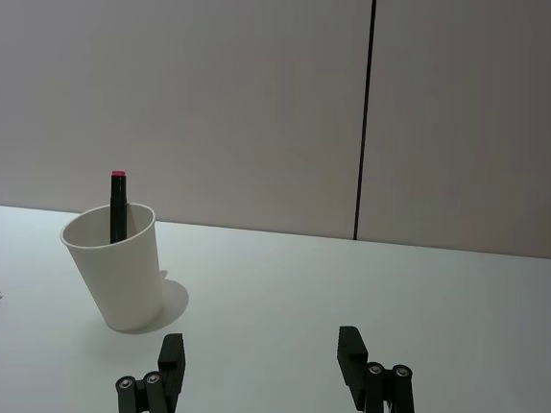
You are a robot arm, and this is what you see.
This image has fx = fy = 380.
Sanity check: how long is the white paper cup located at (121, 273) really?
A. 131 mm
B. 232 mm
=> A. 131 mm
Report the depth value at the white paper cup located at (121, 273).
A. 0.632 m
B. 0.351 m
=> B. 0.351 m
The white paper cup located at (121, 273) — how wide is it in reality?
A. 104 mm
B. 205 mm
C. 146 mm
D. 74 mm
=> D. 74 mm
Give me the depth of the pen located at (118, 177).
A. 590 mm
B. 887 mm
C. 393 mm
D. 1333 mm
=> C. 393 mm
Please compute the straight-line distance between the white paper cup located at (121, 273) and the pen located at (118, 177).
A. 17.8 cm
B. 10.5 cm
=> B. 10.5 cm
